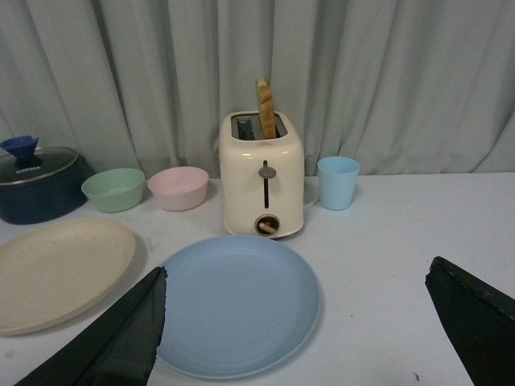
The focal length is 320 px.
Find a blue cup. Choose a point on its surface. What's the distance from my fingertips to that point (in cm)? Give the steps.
Where the fingertips would meet: at (283, 268), depth ≈ 10.0 cm
Blue cup: at (336, 192), depth ≈ 58.4 cm
Ahead = object depth − fingertip depth = 58.4 − 10.0 = 48.4 cm
Right of the fingertips ≈ 13.6 cm
Down from the fingertips ≈ -3.0 cm
Total distance = √(ahead² + right² + down²) = √(48.4² + 13.6² + (-3.0)²) = 50.4 cm
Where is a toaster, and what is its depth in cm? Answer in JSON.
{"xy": [261, 170], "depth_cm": 44.5}
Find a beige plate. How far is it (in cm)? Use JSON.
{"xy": [65, 264], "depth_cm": 48.4}
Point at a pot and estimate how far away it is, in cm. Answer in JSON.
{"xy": [42, 178], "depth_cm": 56.2}
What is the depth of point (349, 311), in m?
0.403
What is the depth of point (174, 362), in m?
0.334
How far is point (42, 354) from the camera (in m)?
0.359
